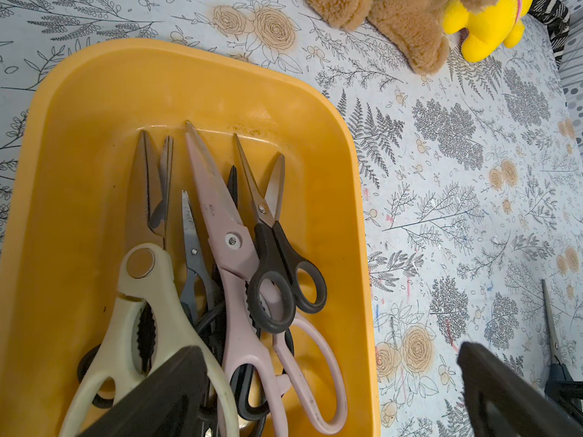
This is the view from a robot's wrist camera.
How far sideways must you move the gripper to be aligned with the black scissors @ [282, 262]? [centimeters] Return JSON. Use signs: + is right.
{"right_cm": -3.0}
Which way is the shallow orange-yellow plastic storage box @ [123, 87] from the fingertips, left or right, and how far? [centimeters] Return JSON. Positive means right.
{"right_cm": -11.1}
Determine the axial distance between the fingertips and the black scissors @ [282, 262]. [centimeters] Return JSON.
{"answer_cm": 8.6}
